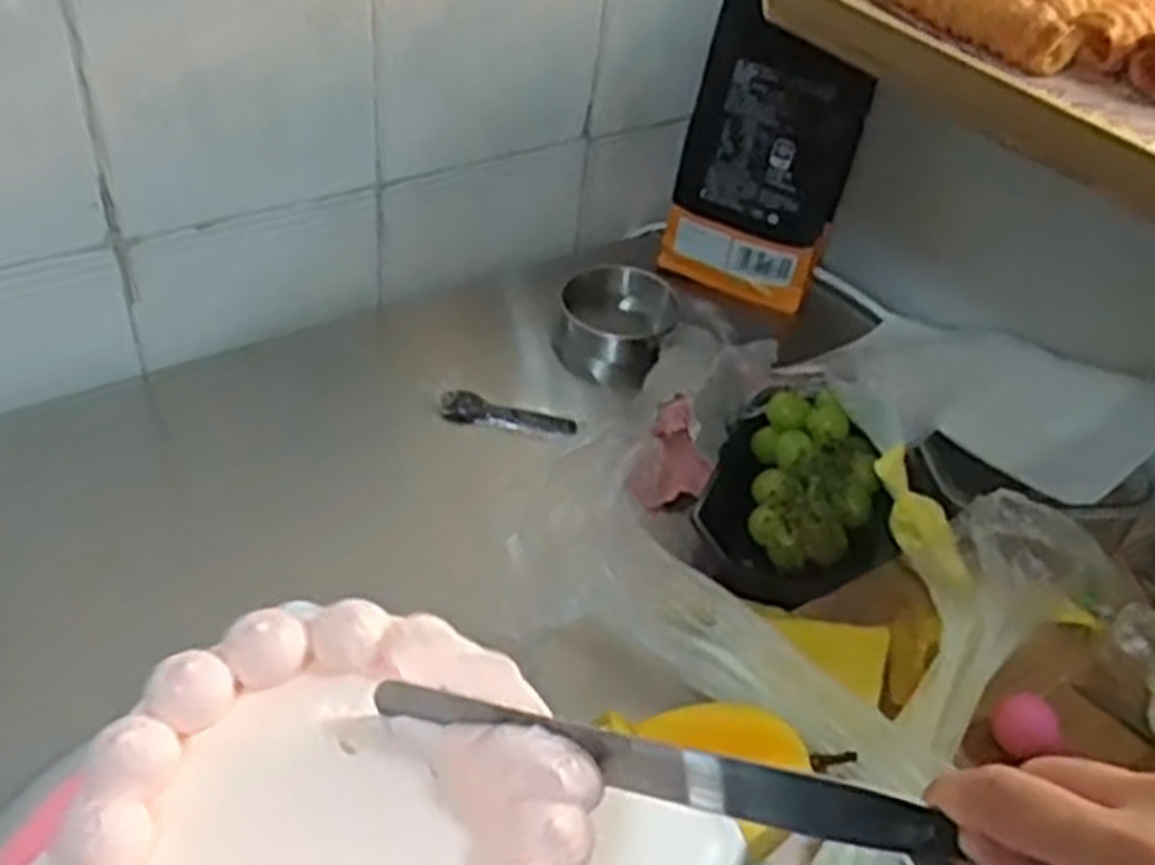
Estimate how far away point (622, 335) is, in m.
0.880
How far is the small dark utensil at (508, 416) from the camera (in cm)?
81.7
